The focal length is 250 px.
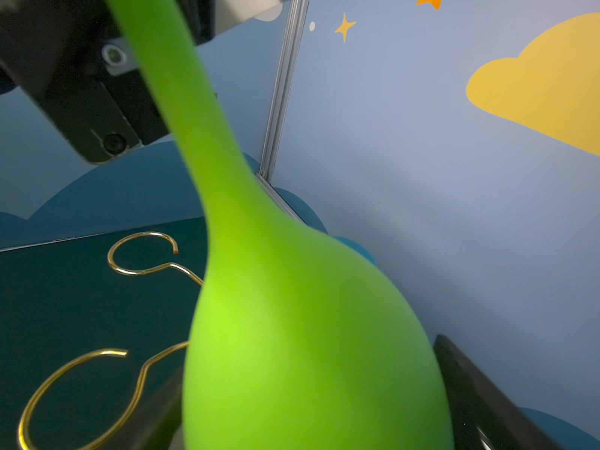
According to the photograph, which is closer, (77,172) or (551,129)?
(551,129)

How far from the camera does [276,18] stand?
625mm

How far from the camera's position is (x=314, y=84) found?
642 millimetres

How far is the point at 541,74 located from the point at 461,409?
0.437m

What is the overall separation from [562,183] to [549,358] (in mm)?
251

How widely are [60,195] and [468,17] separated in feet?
2.860

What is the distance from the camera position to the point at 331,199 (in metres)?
0.665

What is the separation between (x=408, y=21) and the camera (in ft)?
1.389

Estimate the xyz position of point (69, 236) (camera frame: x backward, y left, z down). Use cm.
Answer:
(-67.2, 55.8, 2.3)

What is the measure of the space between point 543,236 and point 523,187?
0.072 meters

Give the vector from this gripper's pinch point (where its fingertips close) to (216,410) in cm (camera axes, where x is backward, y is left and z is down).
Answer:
(3.8, 2.5, -0.6)

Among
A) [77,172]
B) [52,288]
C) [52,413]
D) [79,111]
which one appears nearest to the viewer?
[79,111]

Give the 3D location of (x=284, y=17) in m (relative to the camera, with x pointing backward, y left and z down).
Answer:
(-0.634, 0.040, -0.511)

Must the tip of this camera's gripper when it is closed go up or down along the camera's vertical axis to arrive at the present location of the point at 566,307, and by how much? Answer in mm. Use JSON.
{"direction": "down", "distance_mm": 68}

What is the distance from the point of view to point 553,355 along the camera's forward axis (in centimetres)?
36.6

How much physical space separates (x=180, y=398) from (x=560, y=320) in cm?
50.5

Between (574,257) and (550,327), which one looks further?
(550,327)

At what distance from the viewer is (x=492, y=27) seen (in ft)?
1.092

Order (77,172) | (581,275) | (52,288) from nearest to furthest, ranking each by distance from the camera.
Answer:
(581,275), (52,288), (77,172)

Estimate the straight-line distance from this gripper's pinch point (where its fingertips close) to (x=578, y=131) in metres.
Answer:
0.431

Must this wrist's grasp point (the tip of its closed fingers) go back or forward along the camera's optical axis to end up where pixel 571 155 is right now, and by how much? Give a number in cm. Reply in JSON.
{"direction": "forward", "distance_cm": 20.3}

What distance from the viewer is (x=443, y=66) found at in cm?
39.4

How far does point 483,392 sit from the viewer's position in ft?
0.210

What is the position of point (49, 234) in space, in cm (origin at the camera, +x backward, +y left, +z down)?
(-64.4, 57.8, 1.8)

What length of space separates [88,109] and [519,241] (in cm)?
50.0

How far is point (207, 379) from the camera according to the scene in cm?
6.1

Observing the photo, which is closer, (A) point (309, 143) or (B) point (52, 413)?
(B) point (52, 413)
